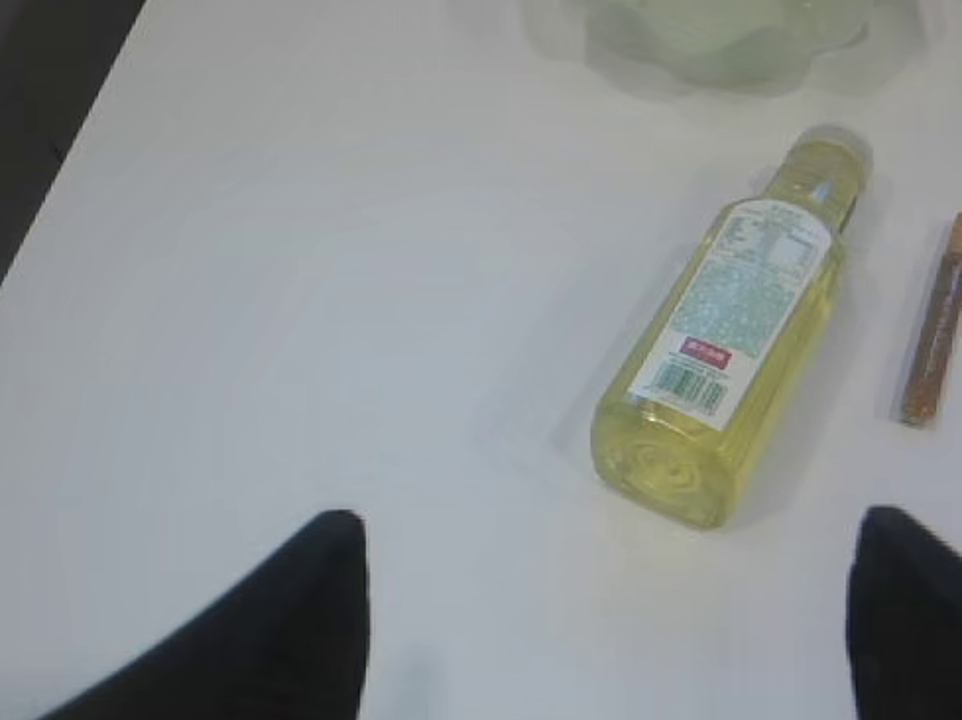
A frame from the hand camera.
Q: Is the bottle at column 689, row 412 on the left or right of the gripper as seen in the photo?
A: right
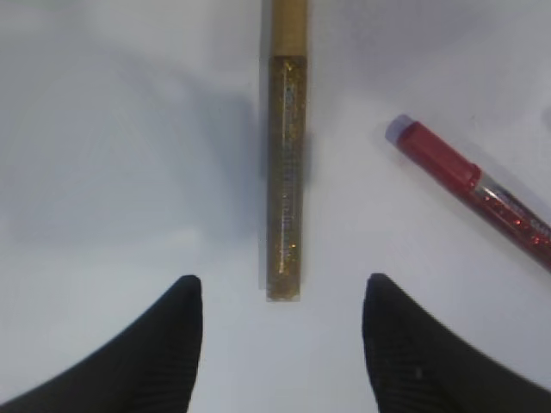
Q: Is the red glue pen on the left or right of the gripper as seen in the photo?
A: right
